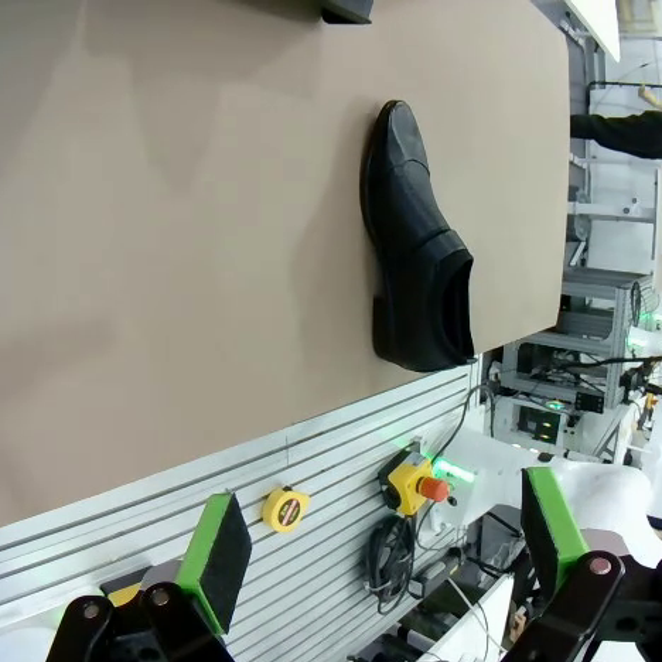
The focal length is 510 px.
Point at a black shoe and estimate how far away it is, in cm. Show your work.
Position in the image: (422, 318)
Endpoints: (405, 104), (429, 370)
Apparent span = sqrt((429 - 405)**2 + (370 - 104)**2) = 267 px
Physical span ~ 26.9 cm
Depth = focal length * physical span / apparent span = 510 * 26.9 / 267 = 51.4 cm
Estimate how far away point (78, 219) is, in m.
0.282
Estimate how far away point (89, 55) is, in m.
0.257
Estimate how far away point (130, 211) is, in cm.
31.1
